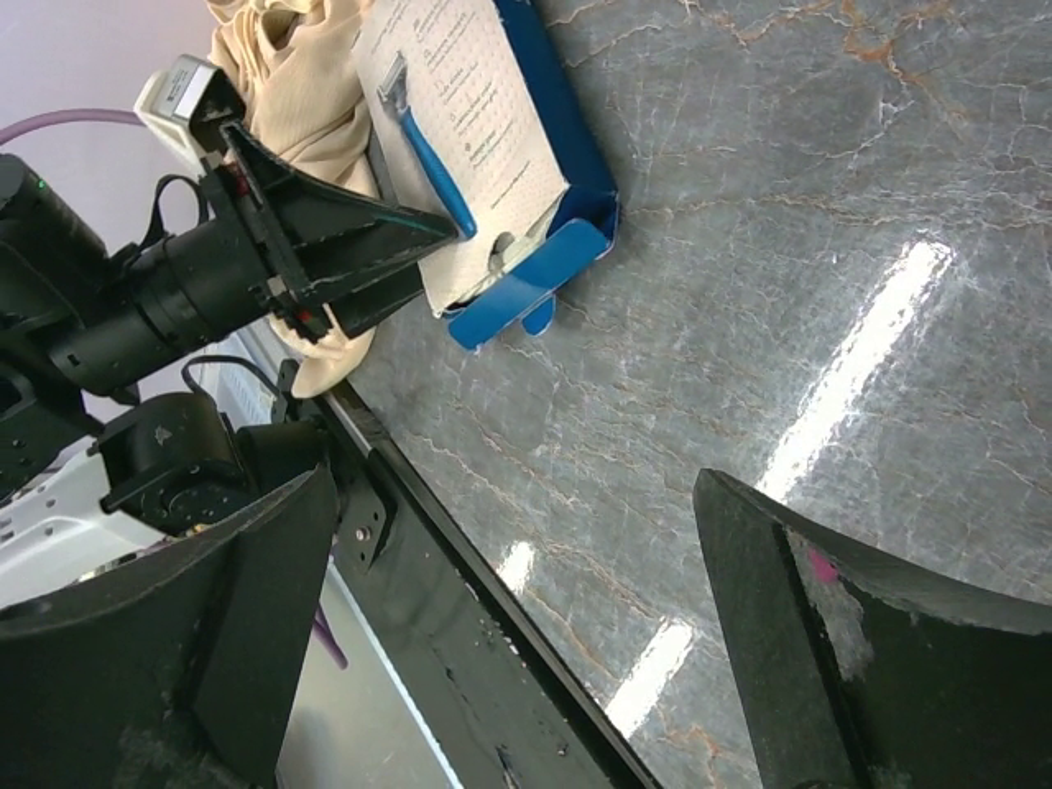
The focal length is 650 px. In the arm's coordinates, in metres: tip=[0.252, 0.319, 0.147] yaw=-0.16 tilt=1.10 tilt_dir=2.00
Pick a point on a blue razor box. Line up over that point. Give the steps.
Blue razor box: pixel (582, 230)
Going straight down, the gripper lands at: (781, 443)
Error right in the picture ≈ -0.073 m
Error up in the picture ≈ 0.087 m
Picture right, in the arm's axes = (cos(yaw), sin(yaw)) = (cos(-0.16), sin(-0.16)) = (0.987, -0.159)
Picture up, in the arm's axes = (-sin(yaw), cos(yaw)) = (0.159, 0.987)
Move = error right * picture right + error up * picture up = -0.073 * (0.987, -0.159) + 0.087 * (0.159, 0.987) = (-0.058, 0.097) m
New position = tip + move = (0.252, 0.319) + (-0.058, 0.097) = (0.194, 0.416) m
Length of the move = sqrt((-0.058)^2 + 0.097^2) = 0.113 m
Lined up already (within 0.02 m)? 0.113 >= 0.02, so no
